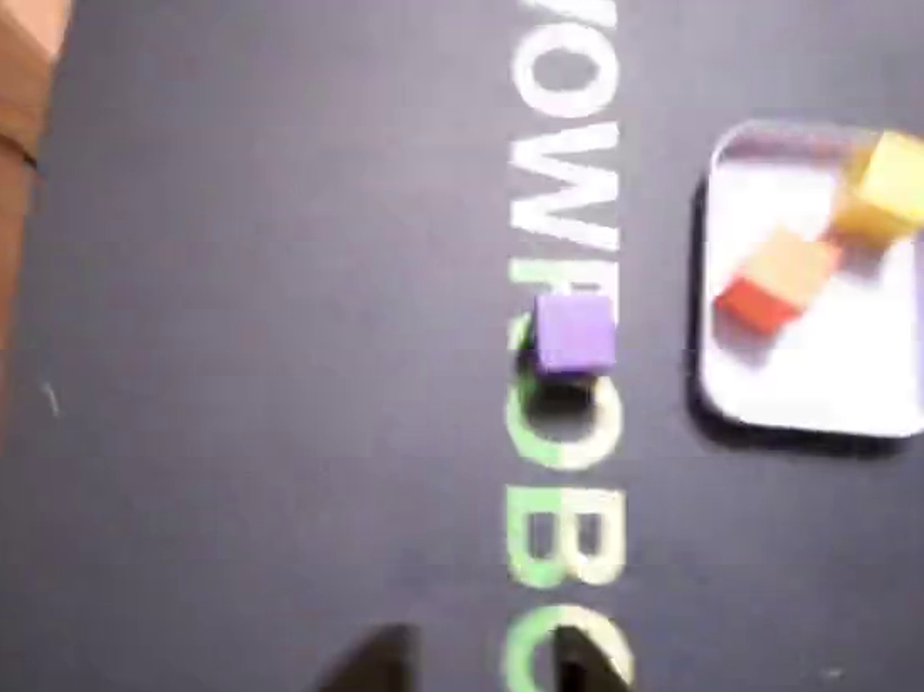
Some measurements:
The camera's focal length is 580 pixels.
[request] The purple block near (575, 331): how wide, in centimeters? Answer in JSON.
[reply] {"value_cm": 3.0}
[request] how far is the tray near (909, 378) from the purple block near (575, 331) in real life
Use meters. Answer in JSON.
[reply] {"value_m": 0.142}
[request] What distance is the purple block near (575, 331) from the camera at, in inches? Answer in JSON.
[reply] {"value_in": 8.5}
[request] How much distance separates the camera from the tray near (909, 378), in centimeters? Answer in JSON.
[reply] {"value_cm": 23.7}
